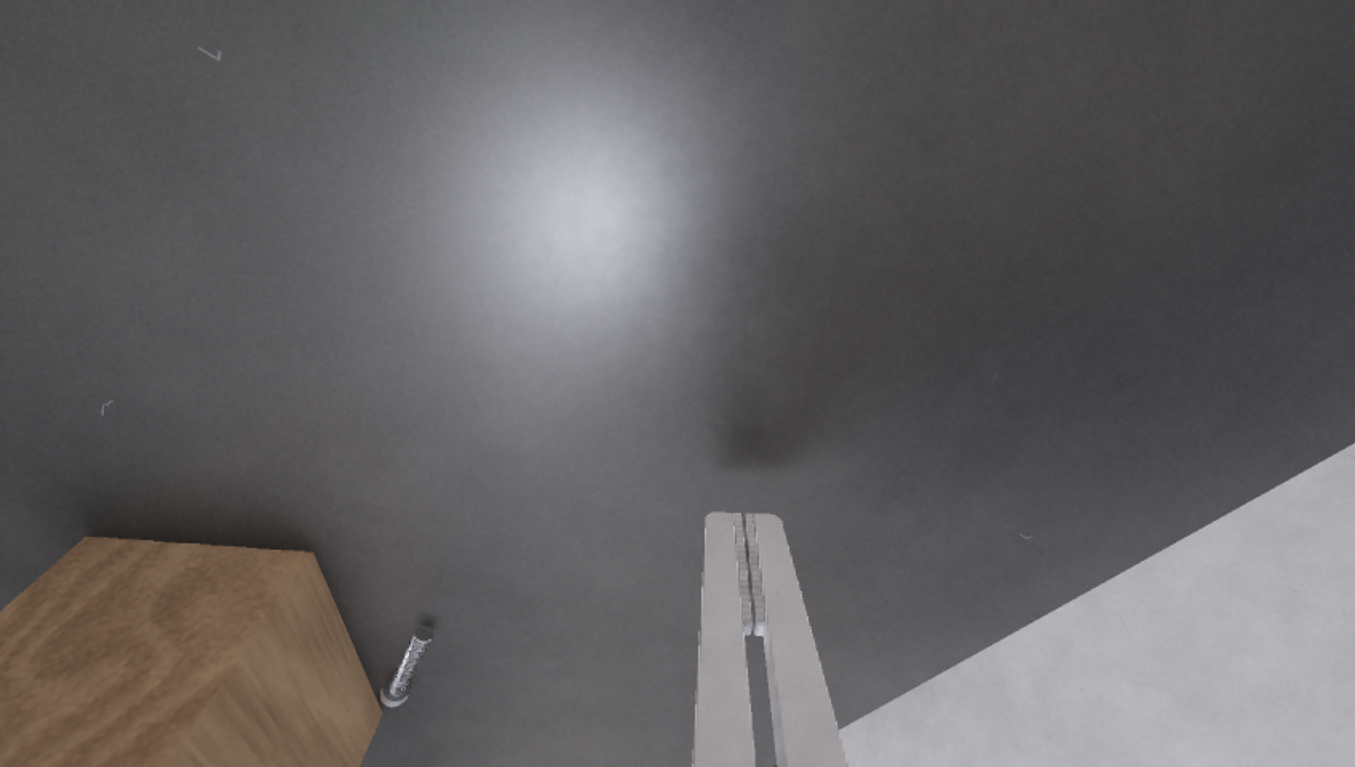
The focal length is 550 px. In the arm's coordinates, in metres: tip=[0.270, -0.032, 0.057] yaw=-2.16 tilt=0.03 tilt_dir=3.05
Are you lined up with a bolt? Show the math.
Bolt: pixel (406, 668)
Spot straight below the gripper: (737, 475)
Gap right in the image ~ -0.103 m
Gap up in the image ~ -0.083 m
Image right, in the arm's axes = (cos(yaw), sin(yaw)) = (cos(-2.16), sin(-2.16)) = (-0.556, -0.831)
Image up, in the arm's axes = (-sin(yaw), cos(yaw)) = (0.831, -0.556)
Move = gap right * image right + gap up * image up = -0.103 * (-0.556, -0.831) + (-0.083) * (0.831, -0.556) = (-0.012, 0.132) m
New position = tip + move = (0.270, -0.032) + (-0.012, 0.132) = (0.258, 0.100) m
Length of the move = sqrt((-0.012)**2 + 0.132**2) = 0.133 m
Lined up (within 0.02 m)? 0.133 >= 0.02, so no
